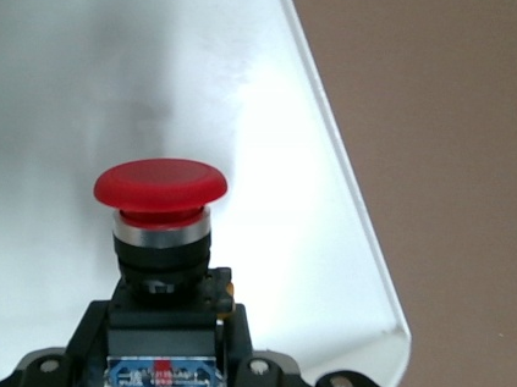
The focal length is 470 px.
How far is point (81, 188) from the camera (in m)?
0.268
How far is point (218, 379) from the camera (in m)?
0.134
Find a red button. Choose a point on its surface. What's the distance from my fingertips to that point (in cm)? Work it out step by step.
Where the fingertips would meet: pixel (169, 331), depth ≈ 16.4 cm
Red button: pixel (166, 191), depth ≈ 12.8 cm
Ahead = object depth - fingertip depth = 12.8 - 16.4 = -3.6 cm
Right of the fingertips ≈ 0.2 cm
Down from the fingertips ≈ -5.1 cm
Distance = √(ahead² + right² + down²) = √((-3.6)² + 0.2² + (-5.1)²) = 6.2 cm
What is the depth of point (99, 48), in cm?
25.9
